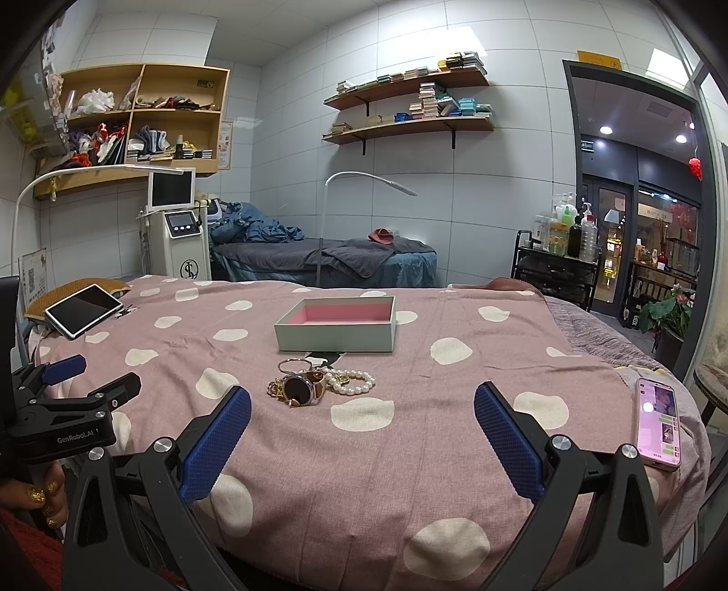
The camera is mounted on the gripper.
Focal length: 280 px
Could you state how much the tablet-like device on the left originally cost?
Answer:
The photo cannot show its price.
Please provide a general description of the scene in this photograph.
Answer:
The photograph shows a tiled room in which a surface covered with a spotted cloth holds several items, with gripper jaws visible in the foreground. Wall shelves, a second bed with dark bedding and a wheeled cart of bottles stand in the background. An open doorway on the right leads to another area with ceiling lights.
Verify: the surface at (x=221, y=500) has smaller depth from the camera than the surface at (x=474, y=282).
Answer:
yes
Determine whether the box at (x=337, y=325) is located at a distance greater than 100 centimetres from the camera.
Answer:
no
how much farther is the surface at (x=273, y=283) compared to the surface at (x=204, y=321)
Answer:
roughly 27.1 centimetres
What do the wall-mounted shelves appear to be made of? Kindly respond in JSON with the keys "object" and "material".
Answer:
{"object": "wall-mounted shelves", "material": "wood"}
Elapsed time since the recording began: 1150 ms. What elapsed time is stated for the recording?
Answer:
1150 ms
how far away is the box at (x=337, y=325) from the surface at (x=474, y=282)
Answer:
roughly 133.7 centimetres
